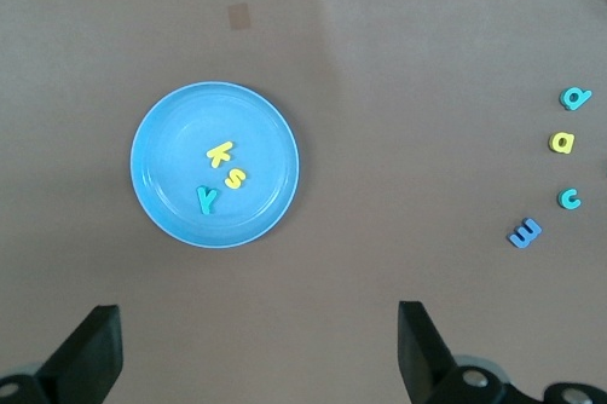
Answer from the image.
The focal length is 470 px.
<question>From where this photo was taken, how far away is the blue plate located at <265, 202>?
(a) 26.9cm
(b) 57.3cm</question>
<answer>(b)</answer>
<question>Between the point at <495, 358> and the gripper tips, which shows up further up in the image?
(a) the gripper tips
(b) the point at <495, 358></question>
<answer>(a)</answer>
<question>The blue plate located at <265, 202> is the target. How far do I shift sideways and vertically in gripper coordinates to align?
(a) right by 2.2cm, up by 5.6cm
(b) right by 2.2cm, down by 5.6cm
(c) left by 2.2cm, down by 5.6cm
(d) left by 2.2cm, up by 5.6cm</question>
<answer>(c)</answer>
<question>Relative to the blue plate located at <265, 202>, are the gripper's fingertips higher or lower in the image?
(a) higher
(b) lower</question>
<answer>(b)</answer>
